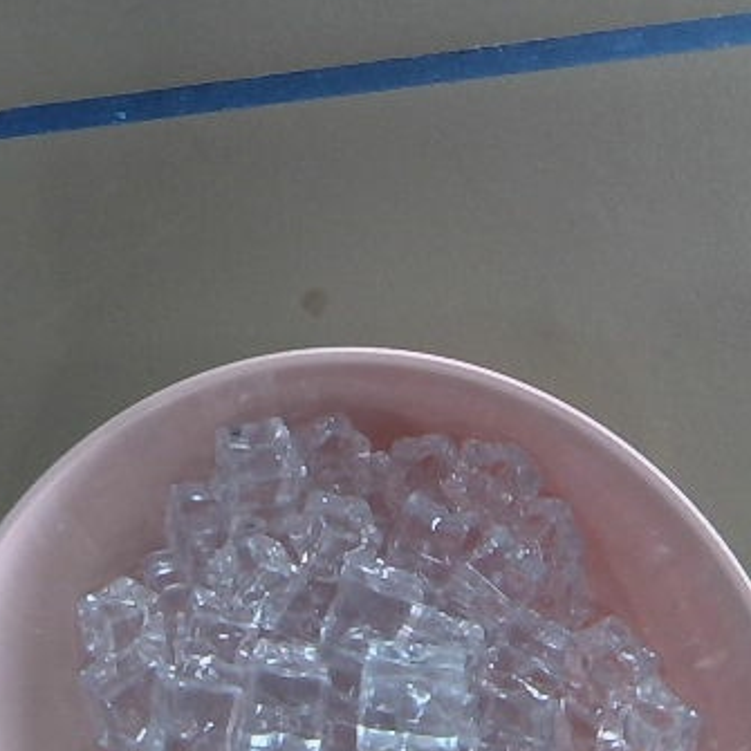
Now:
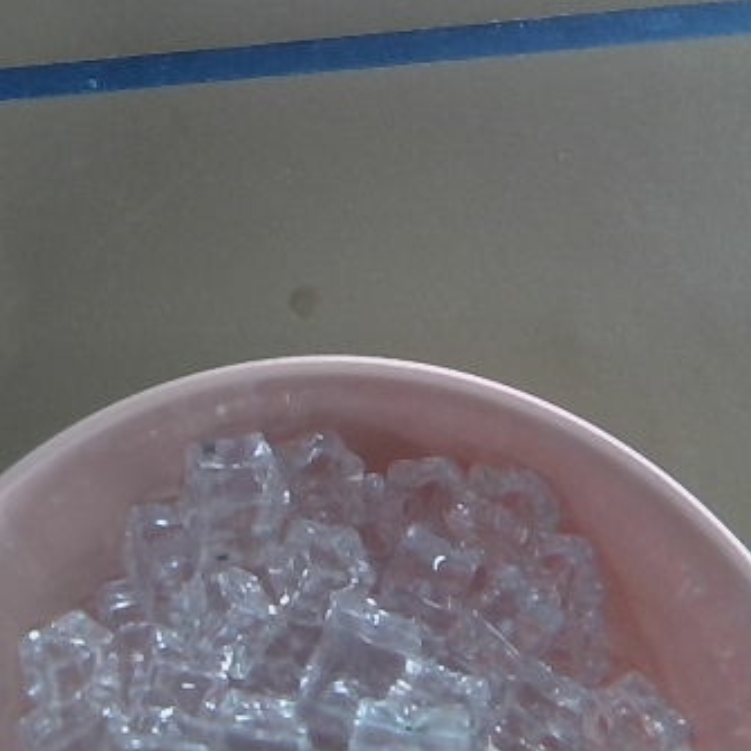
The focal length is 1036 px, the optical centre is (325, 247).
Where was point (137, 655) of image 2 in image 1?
[180, 613]
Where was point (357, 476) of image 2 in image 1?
[364, 453]
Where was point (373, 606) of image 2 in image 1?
[381, 564]
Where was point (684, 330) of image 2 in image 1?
[653, 317]
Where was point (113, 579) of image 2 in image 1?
[156, 549]
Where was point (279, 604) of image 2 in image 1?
[300, 563]
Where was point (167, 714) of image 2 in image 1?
[206, 661]
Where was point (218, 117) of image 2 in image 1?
[233, 141]
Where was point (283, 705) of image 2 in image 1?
[307, 650]
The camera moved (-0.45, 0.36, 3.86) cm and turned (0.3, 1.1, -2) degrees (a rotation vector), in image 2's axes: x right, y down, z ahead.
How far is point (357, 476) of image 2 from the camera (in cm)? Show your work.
Same point in image 1: (364, 453)
Lens distortion: small
With the camera's turn undone = (364, 453) rotated by (-0.3, -1.1, 2) degrees = (337, 459)
Parallax in x = 337 - 357 = -20 px
Pixels from centre = 337 - 325 = 12 px
Depth = (focal length * move right - pixels from centre * move ahead) / parallax = (1036 * (-0.45) - 12 * 3.86) / (-20) = (-466.2 - 46.32) / (-20) = -512.52 / (-20) = 25.6 cm
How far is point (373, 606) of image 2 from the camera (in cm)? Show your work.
Same point in image 1: (381, 564)
Lens distortion: small
With the camera's turn undone = (381, 564) rotated by (-0.3, -1.1, 2) degrees = (350, 571)
Parallax in y = 571 - 606 = -35 px
Pixels from centre = 571 - 247 = 324 px
Depth = (focal length * move down - pixels from centre * move ahead) / parallax = (1036 * 0.36 - 324 * 3.86) / (-35) = (372.96 - 1250.64) / (-35) = -877.68 / (-35) = 25.1 cm
